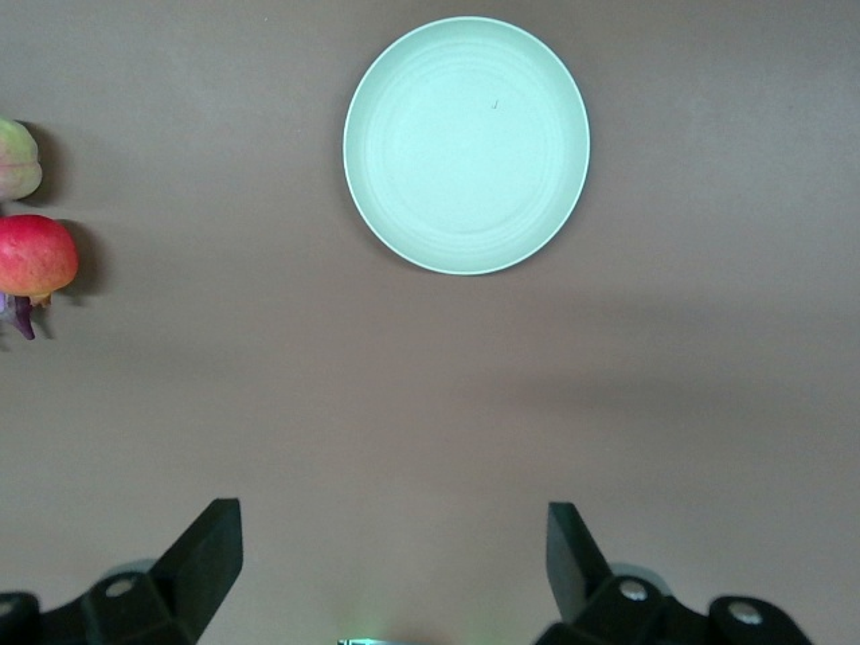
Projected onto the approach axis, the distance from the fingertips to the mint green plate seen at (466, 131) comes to 13.8 inches.
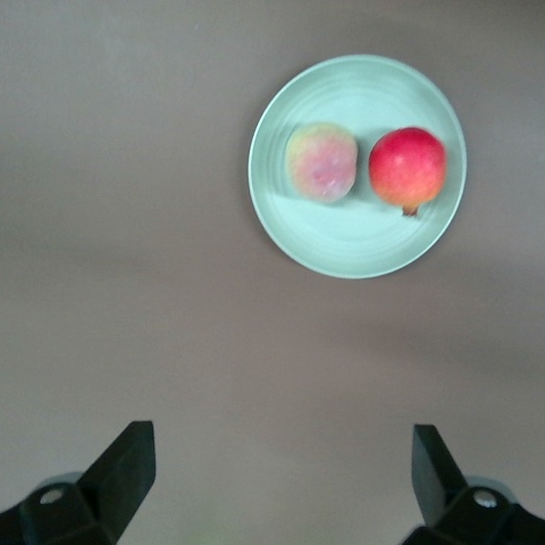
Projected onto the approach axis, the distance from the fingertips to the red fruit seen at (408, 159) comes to 10.2 inches.
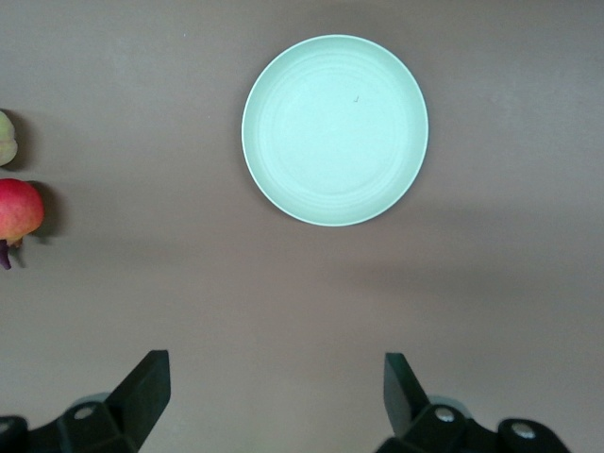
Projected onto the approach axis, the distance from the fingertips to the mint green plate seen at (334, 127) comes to 12.4 inches.
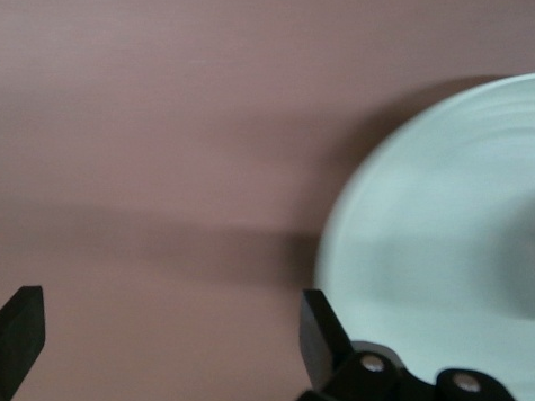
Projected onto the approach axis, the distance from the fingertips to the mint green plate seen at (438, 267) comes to 3.3 inches.
